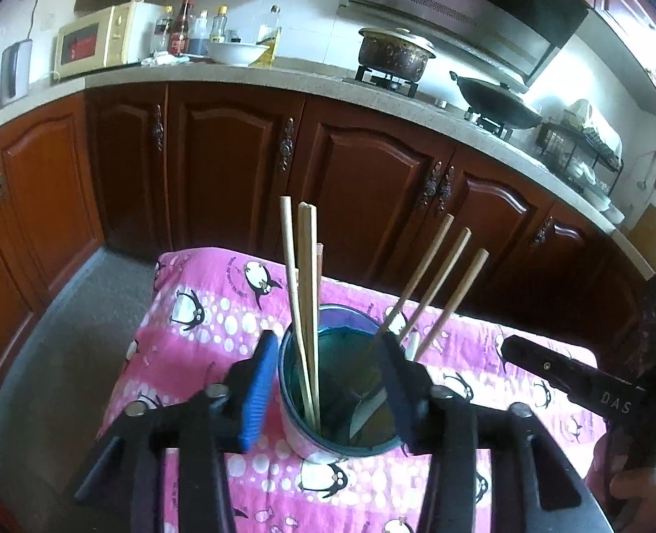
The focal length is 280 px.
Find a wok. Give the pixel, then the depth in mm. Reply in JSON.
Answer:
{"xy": [498, 99], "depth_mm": 665}

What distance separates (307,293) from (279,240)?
709mm

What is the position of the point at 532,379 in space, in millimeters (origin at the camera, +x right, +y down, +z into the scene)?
(352, 192, 356)

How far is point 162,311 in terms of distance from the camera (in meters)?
0.32

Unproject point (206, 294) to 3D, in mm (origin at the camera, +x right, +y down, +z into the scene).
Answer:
(-157, 35, 336)

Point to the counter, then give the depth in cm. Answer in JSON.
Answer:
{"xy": [285, 78], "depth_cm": 55.2}

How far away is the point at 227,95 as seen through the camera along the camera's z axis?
23.37 inches

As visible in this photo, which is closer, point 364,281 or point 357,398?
point 357,398

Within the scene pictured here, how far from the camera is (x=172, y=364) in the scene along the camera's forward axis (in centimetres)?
27.3

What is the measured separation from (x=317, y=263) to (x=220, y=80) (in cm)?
65.1

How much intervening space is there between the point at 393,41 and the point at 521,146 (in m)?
0.89

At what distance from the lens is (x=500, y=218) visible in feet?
2.41

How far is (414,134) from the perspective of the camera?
628 millimetres

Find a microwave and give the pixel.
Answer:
(98, 43)

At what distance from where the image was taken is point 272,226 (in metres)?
0.85

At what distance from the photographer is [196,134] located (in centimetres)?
66.7

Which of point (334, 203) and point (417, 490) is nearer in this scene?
point (417, 490)

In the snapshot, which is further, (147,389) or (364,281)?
(364,281)

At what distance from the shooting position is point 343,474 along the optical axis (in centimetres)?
23.4

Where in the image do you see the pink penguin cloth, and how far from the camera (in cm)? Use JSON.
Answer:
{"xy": [221, 320], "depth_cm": 32.3}

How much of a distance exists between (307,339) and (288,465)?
0.15 metres

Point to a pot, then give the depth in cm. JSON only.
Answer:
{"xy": [397, 53], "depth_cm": 62.0}
